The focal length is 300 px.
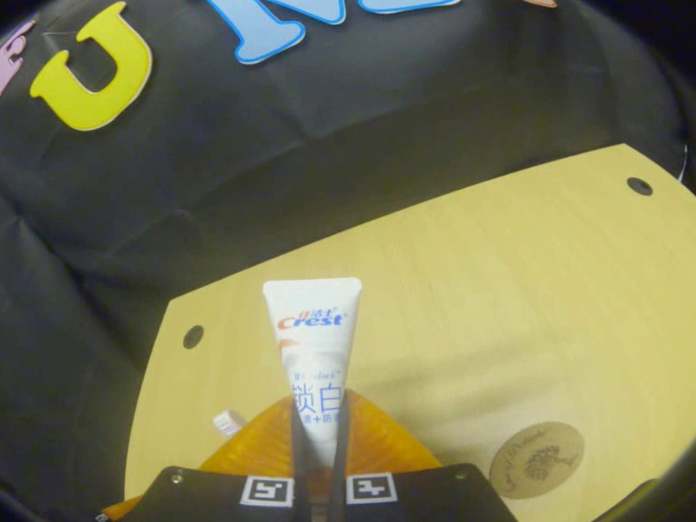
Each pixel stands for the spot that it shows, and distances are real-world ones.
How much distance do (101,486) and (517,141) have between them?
3.731 ft

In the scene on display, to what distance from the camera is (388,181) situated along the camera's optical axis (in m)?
0.51

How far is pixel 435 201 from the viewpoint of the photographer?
51.7 centimetres

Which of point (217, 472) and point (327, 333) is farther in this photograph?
point (327, 333)

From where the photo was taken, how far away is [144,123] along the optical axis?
39.3 cm

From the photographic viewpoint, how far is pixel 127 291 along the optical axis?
0.62 meters

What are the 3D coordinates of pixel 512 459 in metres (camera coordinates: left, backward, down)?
(-0.159, -0.181, 0.189)

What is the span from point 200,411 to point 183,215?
42.8cm

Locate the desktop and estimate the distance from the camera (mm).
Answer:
[510, 289], 321 mm

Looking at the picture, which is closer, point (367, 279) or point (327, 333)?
point (327, 333)

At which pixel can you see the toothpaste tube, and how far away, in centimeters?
(313,344), 12.2 centimeters

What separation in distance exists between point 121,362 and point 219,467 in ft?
2.89

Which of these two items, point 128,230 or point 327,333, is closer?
point 327,333

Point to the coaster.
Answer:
(537,459)

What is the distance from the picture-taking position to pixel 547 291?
0.962ft

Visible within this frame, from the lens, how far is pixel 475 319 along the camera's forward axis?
31.6 centimetres

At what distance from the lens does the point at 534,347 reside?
10.02 inches

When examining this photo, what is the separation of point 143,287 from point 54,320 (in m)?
0.31

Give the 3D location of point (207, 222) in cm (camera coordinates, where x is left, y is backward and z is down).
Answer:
(28.2, -56.3, -9.7)

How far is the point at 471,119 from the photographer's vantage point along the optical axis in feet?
1.35
